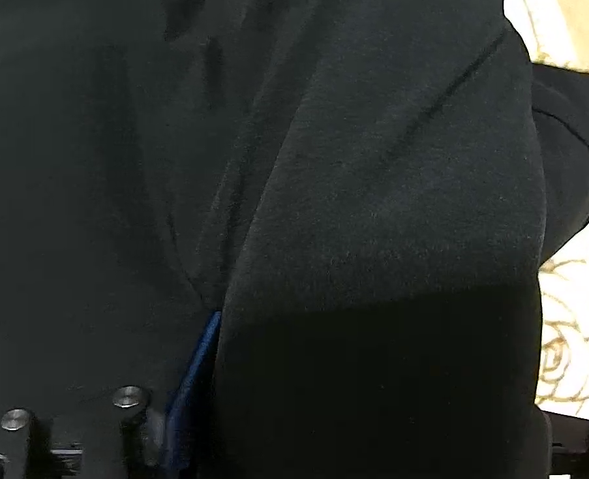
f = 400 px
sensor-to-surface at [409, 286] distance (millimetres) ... 87
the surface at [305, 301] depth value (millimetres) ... 91
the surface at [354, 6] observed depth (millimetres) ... 109
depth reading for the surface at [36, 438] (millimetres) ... 63
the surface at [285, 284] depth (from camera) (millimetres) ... 94
